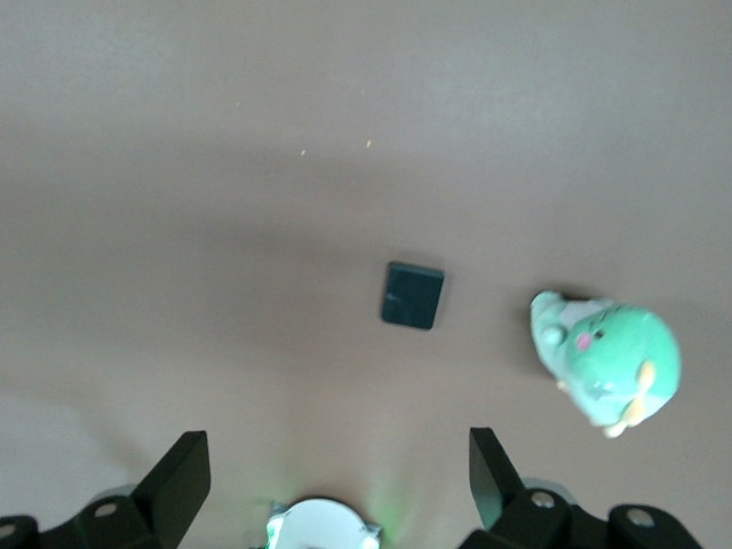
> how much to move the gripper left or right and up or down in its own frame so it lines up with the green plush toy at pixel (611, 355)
To center the green plush toy at pixel (611, 355) on the tool axis, the gripper moves 9.5 in to the right and 1.7 in down.
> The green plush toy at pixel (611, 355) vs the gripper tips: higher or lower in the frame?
The green plush toy at pixel (611, 355) is higher in the frame.
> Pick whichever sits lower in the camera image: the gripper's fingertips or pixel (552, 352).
The gripper's fingertips are lower in the camera image.
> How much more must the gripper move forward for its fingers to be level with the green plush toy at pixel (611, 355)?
The green plush toy at pixel (611, 355) is 9.7 in ahead.
